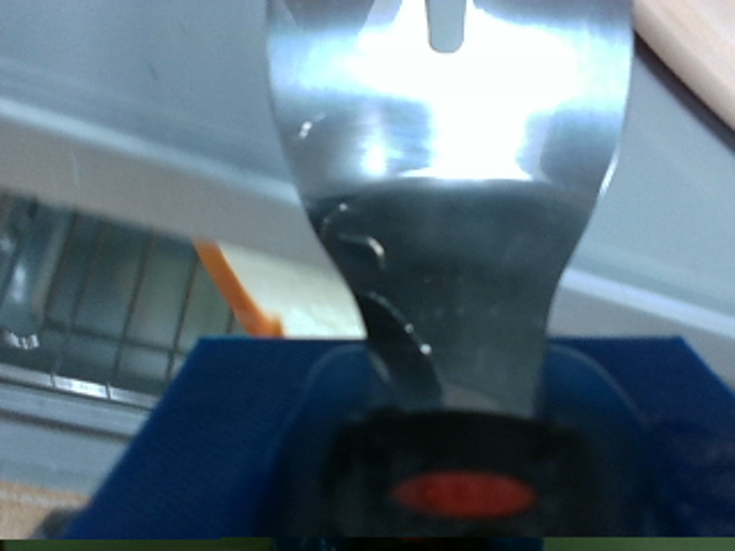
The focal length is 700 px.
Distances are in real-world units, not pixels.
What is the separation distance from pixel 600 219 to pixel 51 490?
9.39 inches

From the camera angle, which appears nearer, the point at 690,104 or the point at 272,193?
the point at 272,193

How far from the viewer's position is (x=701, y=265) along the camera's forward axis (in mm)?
212

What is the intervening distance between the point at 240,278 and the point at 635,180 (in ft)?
0.458

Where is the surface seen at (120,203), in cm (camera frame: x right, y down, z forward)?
(-6.4, -1.8, 17.4)

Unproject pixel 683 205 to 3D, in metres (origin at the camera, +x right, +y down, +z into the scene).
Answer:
(0.094, -0.021, 0.219)

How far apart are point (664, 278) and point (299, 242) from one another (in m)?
0.106

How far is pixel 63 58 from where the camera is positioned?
0.164 metres

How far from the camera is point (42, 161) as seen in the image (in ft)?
0.539

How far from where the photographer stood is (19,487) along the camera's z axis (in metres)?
0.285

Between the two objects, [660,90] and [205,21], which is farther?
[660,90]

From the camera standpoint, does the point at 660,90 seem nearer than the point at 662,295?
No

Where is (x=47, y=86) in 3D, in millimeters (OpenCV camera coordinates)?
(-75, -43, 160)

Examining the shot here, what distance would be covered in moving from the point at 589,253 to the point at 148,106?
0.403 feet

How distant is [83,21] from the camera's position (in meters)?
0.169

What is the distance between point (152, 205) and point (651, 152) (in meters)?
0.151

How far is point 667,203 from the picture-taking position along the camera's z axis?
21.7cm

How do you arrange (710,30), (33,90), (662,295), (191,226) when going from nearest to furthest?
(33,90)
(191,226)
(662,295)
(710,30)

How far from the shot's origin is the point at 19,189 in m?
0.170

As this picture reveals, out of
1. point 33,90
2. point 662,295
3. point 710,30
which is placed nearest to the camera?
point 33,90

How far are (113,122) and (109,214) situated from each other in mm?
24

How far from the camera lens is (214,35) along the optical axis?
18.1cm

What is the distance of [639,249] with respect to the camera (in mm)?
206
